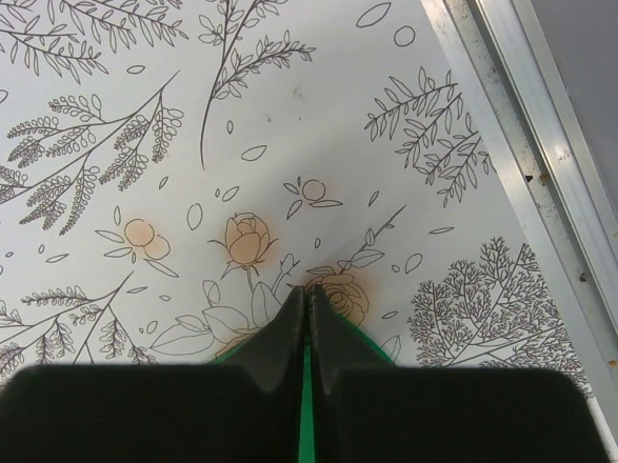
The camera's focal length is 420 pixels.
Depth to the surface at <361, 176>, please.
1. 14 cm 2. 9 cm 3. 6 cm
1. 14 cm

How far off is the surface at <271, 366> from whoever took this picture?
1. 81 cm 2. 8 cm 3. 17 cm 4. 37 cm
2. 8 cm

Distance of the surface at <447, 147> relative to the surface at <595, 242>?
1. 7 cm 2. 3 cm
1. 7 cm

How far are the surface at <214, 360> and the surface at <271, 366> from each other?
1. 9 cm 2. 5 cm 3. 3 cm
1. 9 cm

